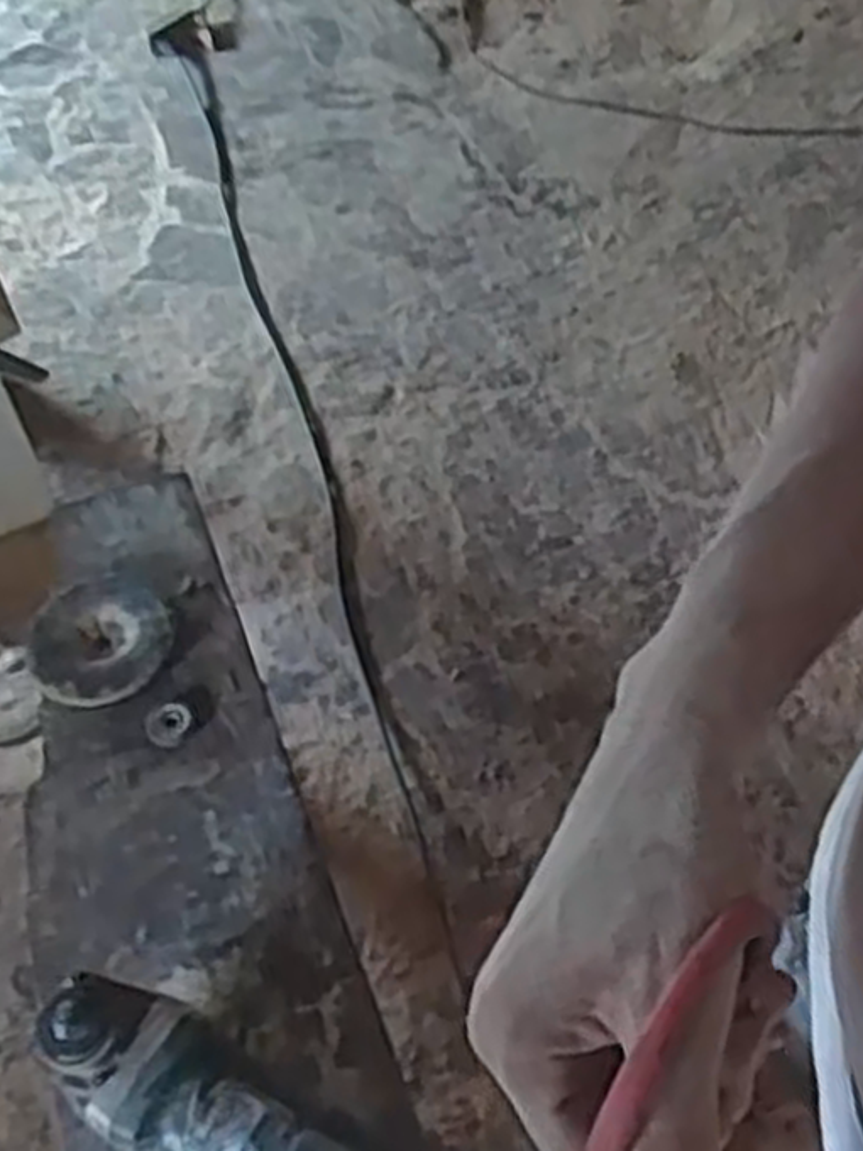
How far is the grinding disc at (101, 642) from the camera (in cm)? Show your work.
Endpoints: (26, 643), (175, 642)
True span ≈ 9.7 cm
Span in pixels = √((175 − 26)² + (643 − 642)²) = 149 px
Focal length ≈ 1340 px
Depth = focal length × true span ÷ span in pixels = 1340 × 9.7 ÷ 149 = 87.2 cm
